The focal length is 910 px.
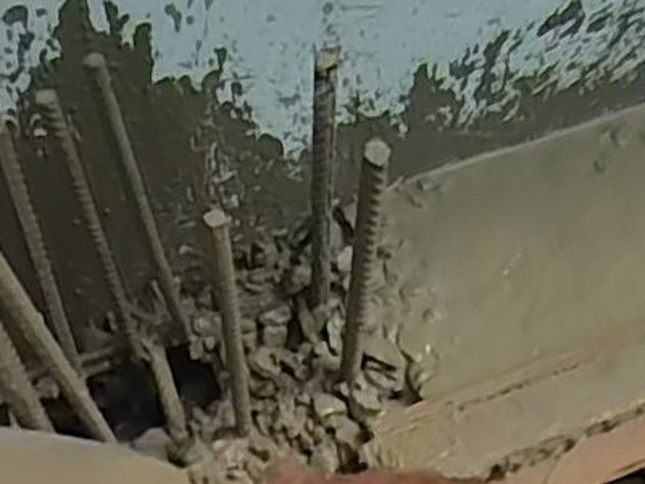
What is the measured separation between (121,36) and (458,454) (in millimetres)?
328

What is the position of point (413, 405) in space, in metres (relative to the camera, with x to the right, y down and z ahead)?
(0.062, 0.111, 0.615)

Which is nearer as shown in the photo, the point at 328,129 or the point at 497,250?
the point at 328,129

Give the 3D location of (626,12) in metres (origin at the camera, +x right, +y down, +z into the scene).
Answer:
(0.223, -0.169, 0.667)

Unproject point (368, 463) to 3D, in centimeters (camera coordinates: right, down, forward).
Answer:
(2.9, 14.1, 57.9)

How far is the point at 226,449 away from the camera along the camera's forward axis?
62.3 centimetres

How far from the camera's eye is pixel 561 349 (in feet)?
2.069

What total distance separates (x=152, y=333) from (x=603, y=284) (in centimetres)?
33.8

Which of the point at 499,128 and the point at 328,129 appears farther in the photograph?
the point at 499,128

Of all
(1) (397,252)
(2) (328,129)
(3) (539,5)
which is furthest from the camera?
(1) (397,252)

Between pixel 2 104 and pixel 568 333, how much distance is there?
1.318 feet

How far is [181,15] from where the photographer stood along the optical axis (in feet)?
1.689

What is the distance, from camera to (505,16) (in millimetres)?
617

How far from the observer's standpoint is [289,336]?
683 millimetres

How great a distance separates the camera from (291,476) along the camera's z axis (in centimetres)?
40.2

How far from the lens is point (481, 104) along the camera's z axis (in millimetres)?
686

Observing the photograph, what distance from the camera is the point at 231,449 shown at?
0.623m

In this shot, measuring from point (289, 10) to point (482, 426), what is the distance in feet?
0.949

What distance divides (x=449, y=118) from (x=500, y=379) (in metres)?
0.201

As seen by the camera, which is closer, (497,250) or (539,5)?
(539,5)

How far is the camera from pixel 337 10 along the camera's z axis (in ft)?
1.824

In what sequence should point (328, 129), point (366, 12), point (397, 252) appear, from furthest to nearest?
point (397, 252) > point (366, 12) > point (328, 129)

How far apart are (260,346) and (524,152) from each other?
268 mm
